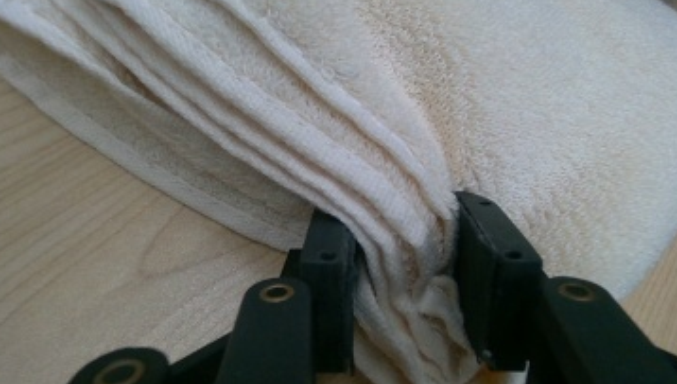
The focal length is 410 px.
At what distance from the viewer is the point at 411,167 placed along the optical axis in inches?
3.46

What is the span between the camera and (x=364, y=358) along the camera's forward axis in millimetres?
87

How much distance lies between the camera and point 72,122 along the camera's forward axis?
0.098 meters

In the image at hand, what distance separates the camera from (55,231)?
10.2cm

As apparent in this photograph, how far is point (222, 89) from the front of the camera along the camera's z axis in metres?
0.088

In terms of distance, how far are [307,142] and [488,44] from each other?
5.7 cm

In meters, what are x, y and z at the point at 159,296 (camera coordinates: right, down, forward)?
(-0.043, 0.025, 0.100)

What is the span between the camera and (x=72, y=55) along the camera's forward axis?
0.092 m

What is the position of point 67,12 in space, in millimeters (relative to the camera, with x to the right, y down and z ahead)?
(-60, -40, 94)

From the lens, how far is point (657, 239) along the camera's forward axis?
95 mm

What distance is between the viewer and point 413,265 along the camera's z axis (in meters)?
0.087

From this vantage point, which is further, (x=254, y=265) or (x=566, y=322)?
(x=254, y=265)

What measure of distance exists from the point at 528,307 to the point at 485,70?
6.0 cm

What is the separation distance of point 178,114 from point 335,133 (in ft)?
0.115

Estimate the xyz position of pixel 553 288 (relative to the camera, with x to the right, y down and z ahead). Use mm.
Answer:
(36, 16, 67)

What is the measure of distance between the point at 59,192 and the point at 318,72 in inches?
2.87

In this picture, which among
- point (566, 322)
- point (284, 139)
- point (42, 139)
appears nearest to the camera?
point (566, 322)

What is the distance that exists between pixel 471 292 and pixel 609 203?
0.045 meters

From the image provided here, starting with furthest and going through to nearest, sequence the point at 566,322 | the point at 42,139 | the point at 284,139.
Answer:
the point at 42,139
the point at 284,139
the point at 566,322

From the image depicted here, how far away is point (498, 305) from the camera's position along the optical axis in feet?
0.233

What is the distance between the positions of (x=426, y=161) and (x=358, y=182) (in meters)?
0.017

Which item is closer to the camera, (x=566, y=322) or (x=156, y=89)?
(x=566, y=322)

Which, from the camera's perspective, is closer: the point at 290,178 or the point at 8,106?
the point at 290,178
